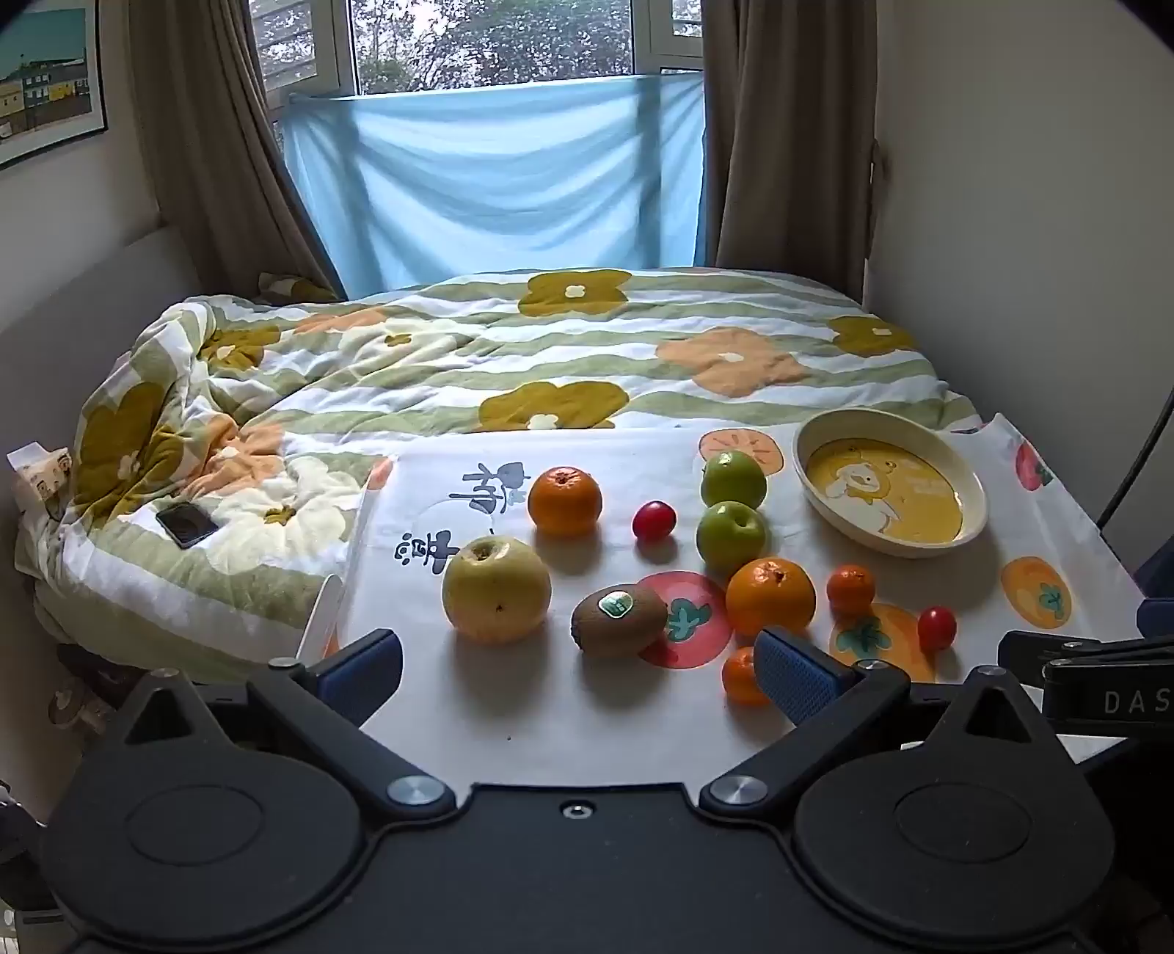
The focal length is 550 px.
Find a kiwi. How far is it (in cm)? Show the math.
Position in the image: (617, 621)
Edge pixels: (571, 620), (666, 620)
Apparent span = 666 - 571 = 95 px
Actual span ≈ 6.2 cm
Distance = focal length × actual span / apparent span = 550 × 6.2 / 95 = 35.9 cm
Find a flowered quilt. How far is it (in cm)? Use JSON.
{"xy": [250, 412], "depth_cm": 98.3}
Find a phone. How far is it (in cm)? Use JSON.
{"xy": [185, 521], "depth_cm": 74.9}
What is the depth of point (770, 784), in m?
0.062
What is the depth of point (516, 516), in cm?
45.9
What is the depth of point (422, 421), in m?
0.937
